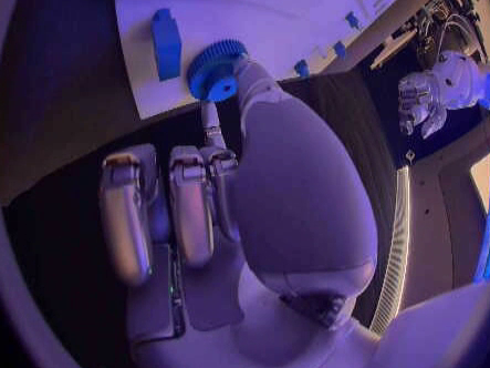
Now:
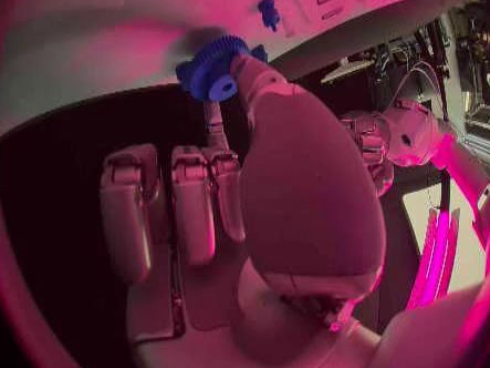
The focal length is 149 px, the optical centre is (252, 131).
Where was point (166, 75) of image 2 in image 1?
[288, 71]
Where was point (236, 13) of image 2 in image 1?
[336, 23]
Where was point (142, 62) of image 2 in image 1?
[285, 58]
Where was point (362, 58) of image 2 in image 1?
[404, 30]
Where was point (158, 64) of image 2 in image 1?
[291, 61]
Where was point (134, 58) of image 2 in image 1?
[285, 54]
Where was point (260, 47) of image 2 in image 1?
[340, 42]
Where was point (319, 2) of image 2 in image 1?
[373, 5]
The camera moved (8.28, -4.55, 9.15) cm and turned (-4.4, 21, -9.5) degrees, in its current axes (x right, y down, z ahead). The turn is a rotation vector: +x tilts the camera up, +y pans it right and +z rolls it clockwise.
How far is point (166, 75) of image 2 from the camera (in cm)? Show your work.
Match in image 1: (288, 71)
Lens distortion: too large to triangulate
Depth: about 14.7 cm
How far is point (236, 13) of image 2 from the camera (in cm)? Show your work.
Match in image 1: (336, 23)
Lens distortion: too large to triangulate
Depth: about 10.3 cm
